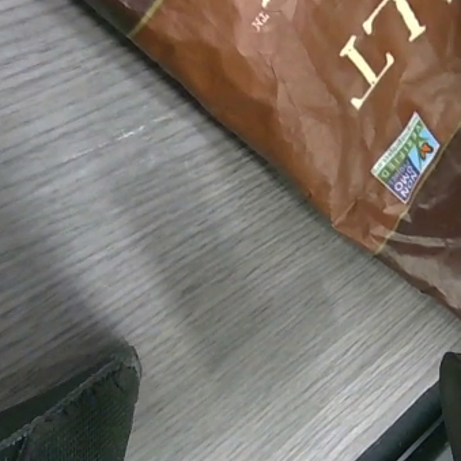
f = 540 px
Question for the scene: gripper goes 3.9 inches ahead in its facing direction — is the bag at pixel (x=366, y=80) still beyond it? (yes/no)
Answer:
no
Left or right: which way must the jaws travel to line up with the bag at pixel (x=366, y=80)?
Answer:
right
